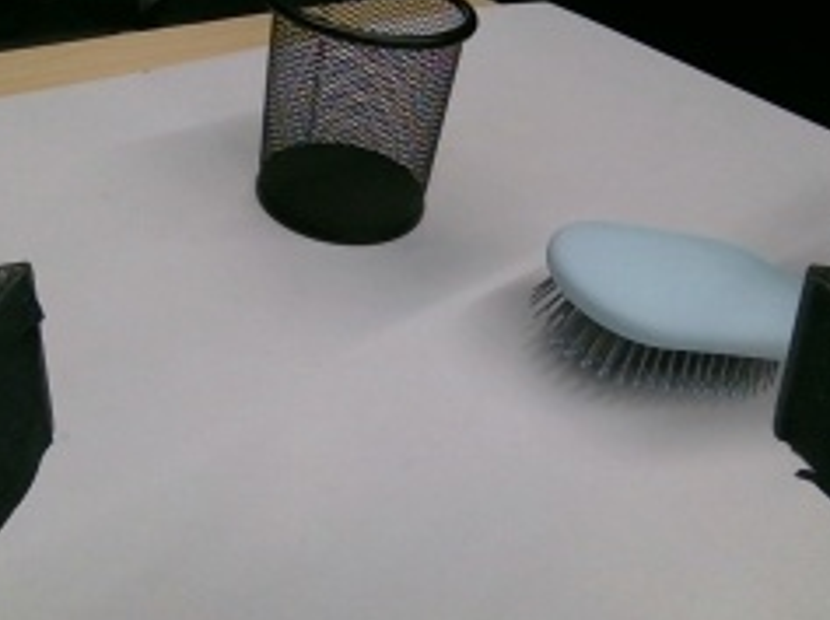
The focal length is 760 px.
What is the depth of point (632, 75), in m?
0.571
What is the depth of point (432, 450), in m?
0.261
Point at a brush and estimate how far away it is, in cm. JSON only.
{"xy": [667, 306], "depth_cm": 27.7}
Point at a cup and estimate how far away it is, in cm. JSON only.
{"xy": [365, 134], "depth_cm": 31.2}
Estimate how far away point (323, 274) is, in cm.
32.8
